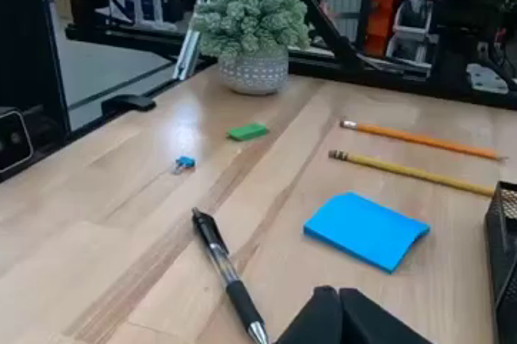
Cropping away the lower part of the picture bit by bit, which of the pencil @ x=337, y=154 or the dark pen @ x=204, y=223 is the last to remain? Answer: the pencil
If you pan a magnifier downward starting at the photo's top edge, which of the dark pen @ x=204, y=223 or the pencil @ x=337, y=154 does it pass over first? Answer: the pencil
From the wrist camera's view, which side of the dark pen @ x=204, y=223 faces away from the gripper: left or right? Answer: left
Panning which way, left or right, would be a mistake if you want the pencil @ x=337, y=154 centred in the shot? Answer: left
